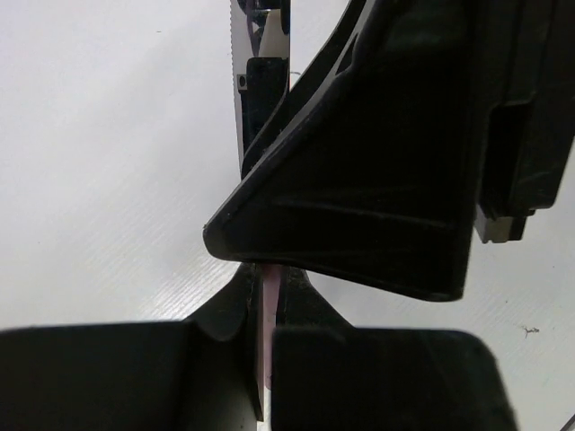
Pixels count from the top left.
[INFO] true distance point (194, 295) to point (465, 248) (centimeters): 24.1
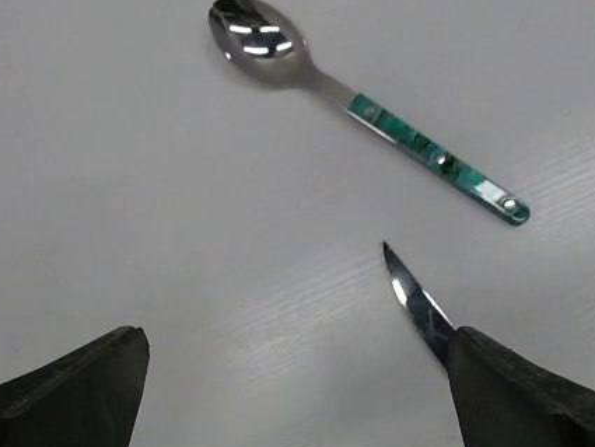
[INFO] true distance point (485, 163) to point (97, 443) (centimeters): 25.0
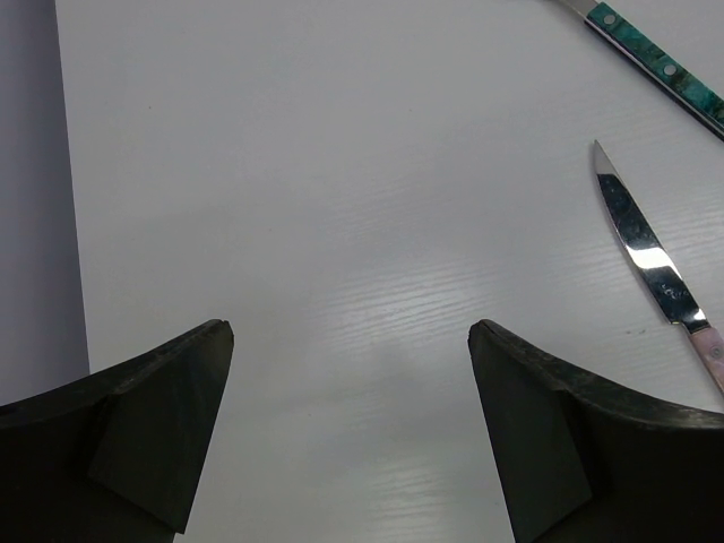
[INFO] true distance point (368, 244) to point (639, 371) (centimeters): 17.1
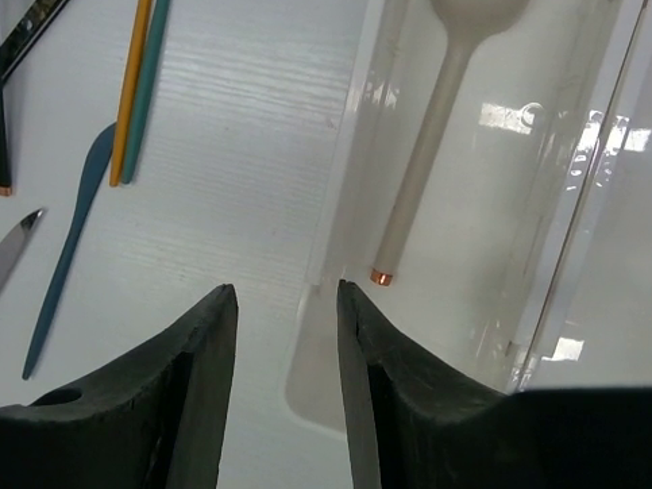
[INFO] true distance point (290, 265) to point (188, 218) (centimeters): 6.6
